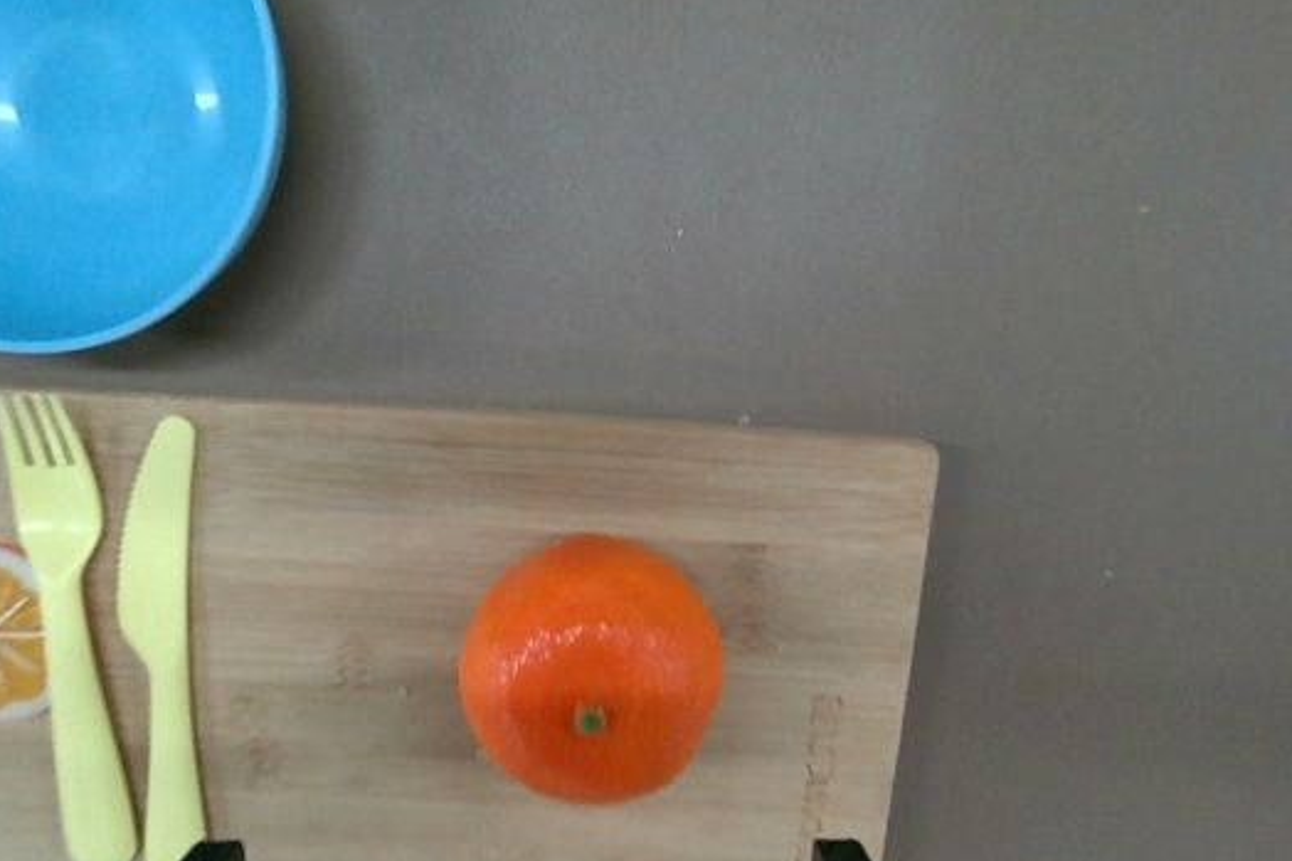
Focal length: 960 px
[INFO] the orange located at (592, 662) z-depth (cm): 25.2
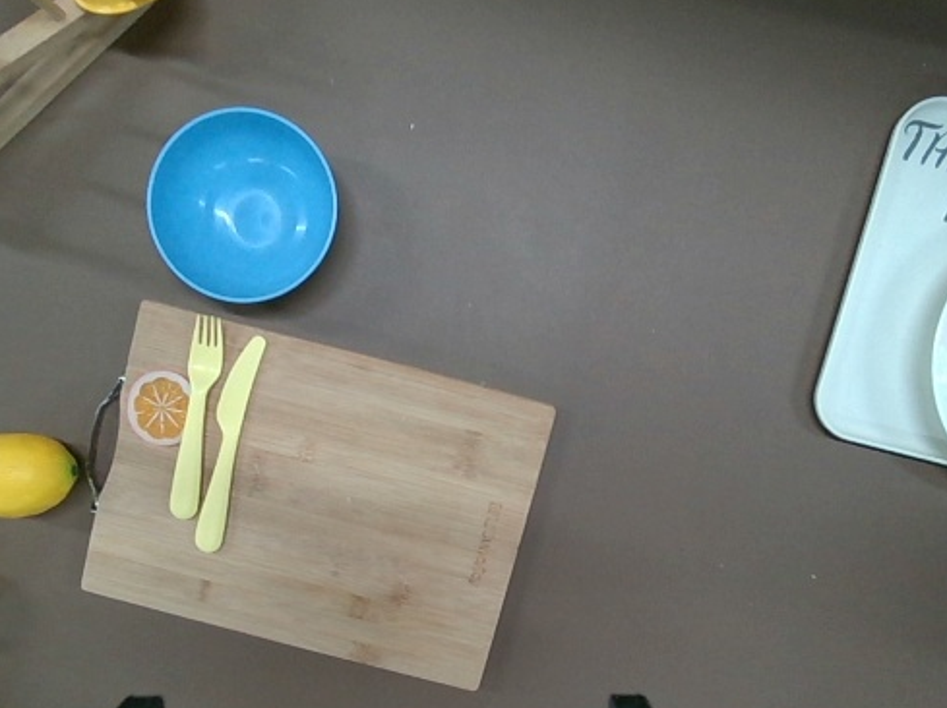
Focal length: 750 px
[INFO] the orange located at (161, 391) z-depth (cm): 57.8
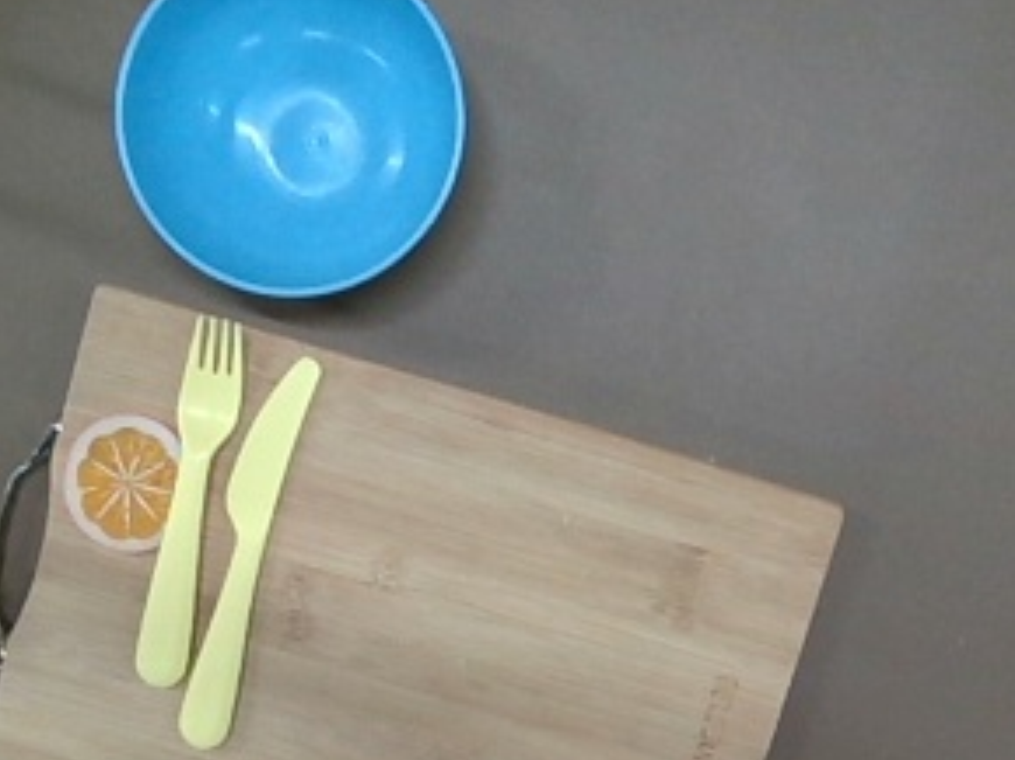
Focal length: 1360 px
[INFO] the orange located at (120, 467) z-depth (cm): 57.5
